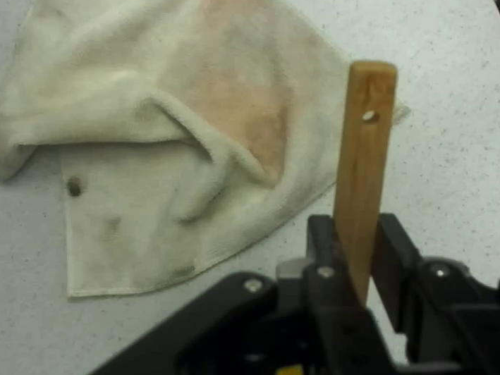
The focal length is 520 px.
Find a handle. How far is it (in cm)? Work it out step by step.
Location: (362, 146)
Endpoints: (337, 180), (382, 185)
Apparent size = √((382 − 337)² + (185 − 180)²) = 45 px
Real size ≈ 1.4 cm
Distance = focal length × real size / apparent size = 520 × 1.4 / 45 = 16.2 cm
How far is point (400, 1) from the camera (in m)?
0.350
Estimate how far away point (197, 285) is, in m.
0.381
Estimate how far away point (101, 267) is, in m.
0.386
